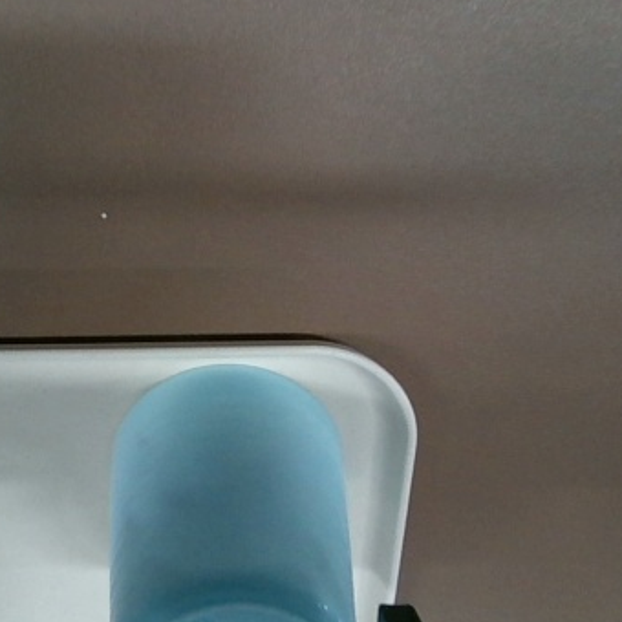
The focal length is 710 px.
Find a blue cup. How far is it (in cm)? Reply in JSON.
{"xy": [233, 560], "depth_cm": 14.9}
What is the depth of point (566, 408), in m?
0.232
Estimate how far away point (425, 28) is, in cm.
18.3
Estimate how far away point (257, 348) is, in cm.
21.7
